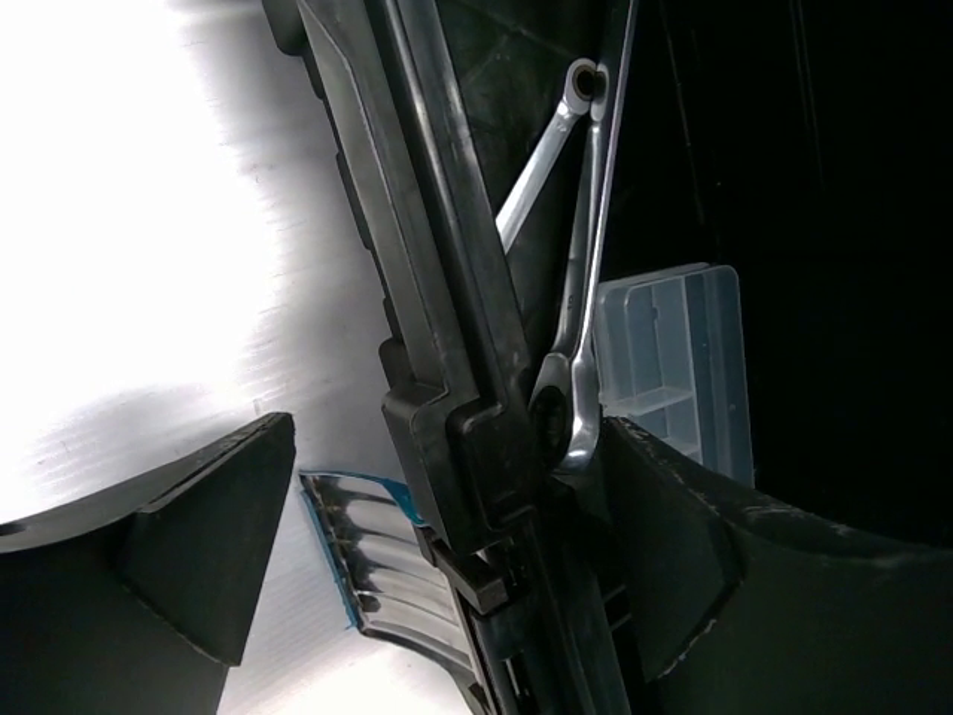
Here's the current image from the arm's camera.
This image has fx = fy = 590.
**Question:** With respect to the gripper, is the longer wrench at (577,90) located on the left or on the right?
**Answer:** Right.

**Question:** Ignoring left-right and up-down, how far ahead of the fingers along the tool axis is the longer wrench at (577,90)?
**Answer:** About 14.2cm.

